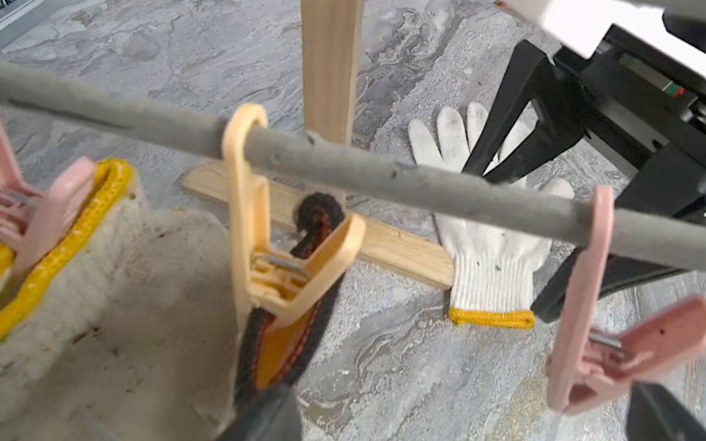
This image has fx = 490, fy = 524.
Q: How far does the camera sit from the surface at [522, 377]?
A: 38.0 cm
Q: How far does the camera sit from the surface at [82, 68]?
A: 48.2 cm
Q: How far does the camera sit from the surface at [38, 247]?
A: 18.2 cm
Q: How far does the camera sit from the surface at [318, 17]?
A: 22.8 cm
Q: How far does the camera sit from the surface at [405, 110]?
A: 49.5 cm
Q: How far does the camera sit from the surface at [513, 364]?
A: 38.4 cm
